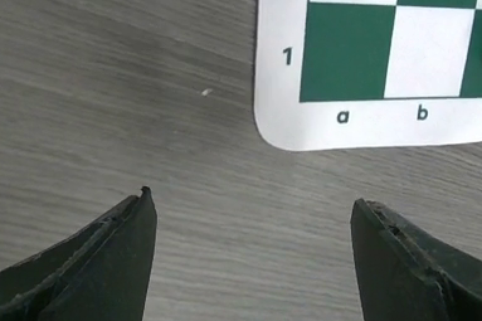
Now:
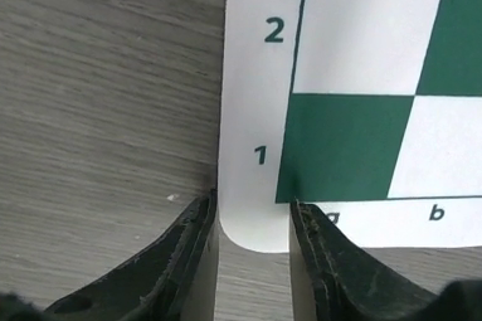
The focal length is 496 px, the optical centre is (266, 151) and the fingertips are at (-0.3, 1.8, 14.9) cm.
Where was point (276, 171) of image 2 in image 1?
[299, 72]
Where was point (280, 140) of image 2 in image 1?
[301, 43]
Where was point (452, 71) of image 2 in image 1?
out of view
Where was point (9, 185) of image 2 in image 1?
[73, 76]
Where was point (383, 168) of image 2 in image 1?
[378, 69]
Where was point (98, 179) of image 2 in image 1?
[147, 72]
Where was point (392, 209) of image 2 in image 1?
[388, 109]
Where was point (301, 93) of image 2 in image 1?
[315, 2]
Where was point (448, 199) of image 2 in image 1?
[429, 99]
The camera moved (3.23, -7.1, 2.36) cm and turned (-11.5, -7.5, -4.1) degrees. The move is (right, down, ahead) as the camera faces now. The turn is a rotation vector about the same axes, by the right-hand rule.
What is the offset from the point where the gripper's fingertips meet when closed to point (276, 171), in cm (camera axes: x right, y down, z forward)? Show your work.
In image 1: (299, 72)
Lens distortion: small
Without the rotation = (299, 72) rotated by (11.5, 7.5, 4.1) degrees = (379, -32)
Parallax in y = -32 − 171 = -203 px
Pixels from centre = -32 − 151 = -183 px
Depth = (focal length × move down − pixels from centre × move ahead) ÷ parallax = (496 × (-7.1) − (-183) × 2.36) ÷ (-203) = (-3521.6 − (-431.88)) ÷ (-203) = -3089.72 ÷ (-203) = 15.2 cm
Right of the camera = (x − centre x) × depth ÷ focal length = (276 − 266) × 15.2 ÷ 496 = 0.3 cm
Down from the camera = (y − centre y) × depth ÷ focal length = (171 − 151) × 15.2 ÷ 496 = 0.6 cm
Offset = (right, down, depth) − fingertips = (0.3, 0.6, 15.2) − (-0.3, 1.8, 14.9) = (0.6, -1.2, 0.3) cm
Would closing now pinch that exact spot? maybe
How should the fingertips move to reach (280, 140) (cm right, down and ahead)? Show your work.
In image 1: (301, 43)
Lens distortion: small
Without the rotation = (301, 43) rotated by (11.5, 7.5, 4.1) degrees = (384, -65)
Parallax in y = -65 − 140 = -205 px
Pixels from centre = -65 − 151 = -216 px
Depth = (focal length × move down − pixels from centre × move ahead) ÷ parallax = (496 × (-7.1) − (-216) × 2.36) ÷ (-205) = (-3521.6 − (-509.76)) ÷ (-205) = -3011.84 ÷ (-205) = 14.7 cm
Right of the camera = (x − centre x) × depth ÷ focal length = (280 − 266) × 14.7 ÷ 496 = 0.4 cm
Down from the camera = (y − centre y) × depth ÷ focal length = (140 − 151) × 14.7 ÷ 496 = -0.3 cm
Offset = (right, down, depth) − fingertips = (0.4, -0.3, 14.7) − (-0.3, 1.8, 14.9) = (0.7, -2.1, -0.2) cm
Would closing now pinch that exact spot? maybe
